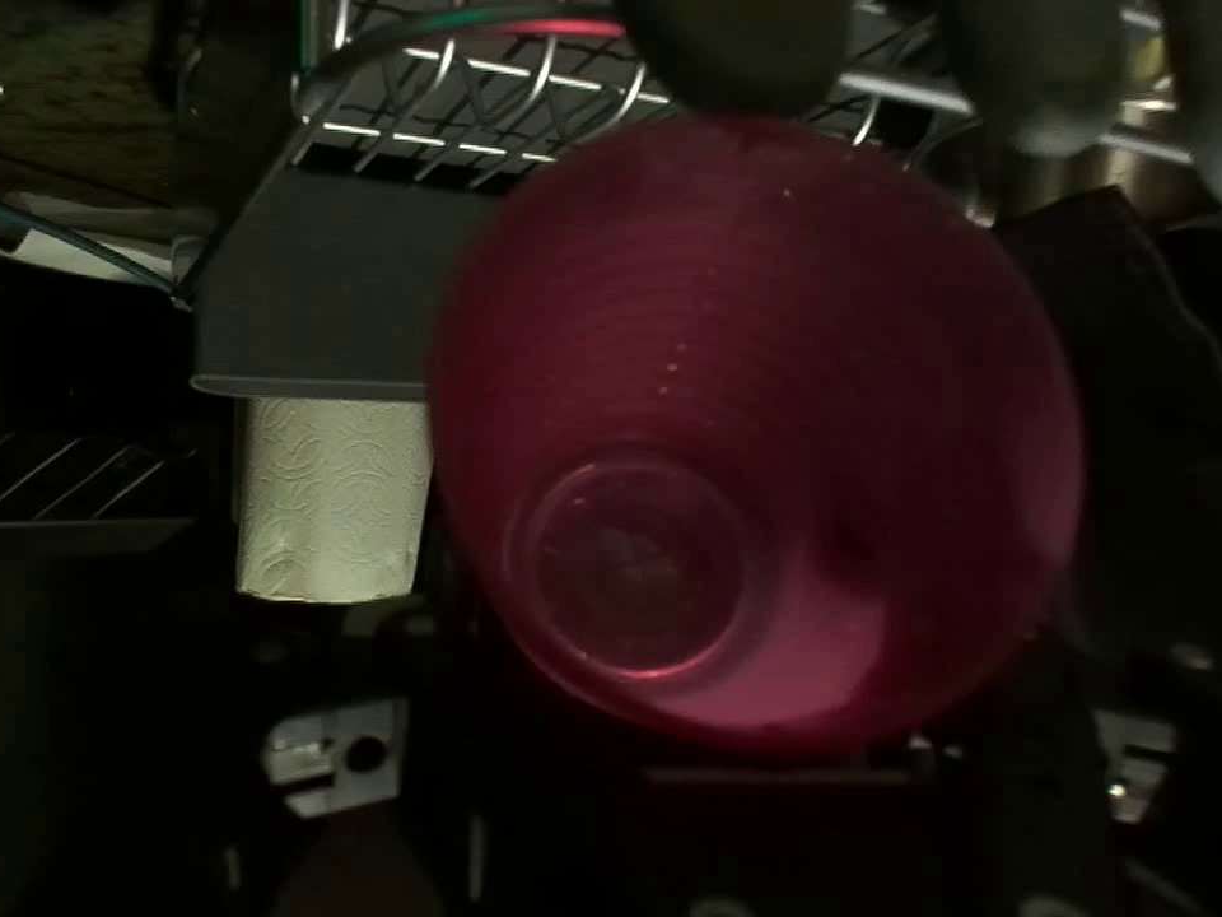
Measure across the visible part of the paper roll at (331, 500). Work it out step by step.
Physical span ≈ 12.9 cm
Opposite edges: (240, 496), (424, 506)
Span in pixels = √((424 - 240)² + (506 - 496)²) = 184 px
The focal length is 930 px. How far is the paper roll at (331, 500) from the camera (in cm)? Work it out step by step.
Depth = focal length · physical span / span in pixels = 930 · 12.9 / 184 = 65.2 cm
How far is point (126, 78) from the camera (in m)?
0.48
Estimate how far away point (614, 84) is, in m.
0.38
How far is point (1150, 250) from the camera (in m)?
0.29
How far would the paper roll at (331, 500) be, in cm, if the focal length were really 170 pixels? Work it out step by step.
Depth = focal length · physical span / span in pixels = 170 · 12.9 / 184 = 11.9 cm
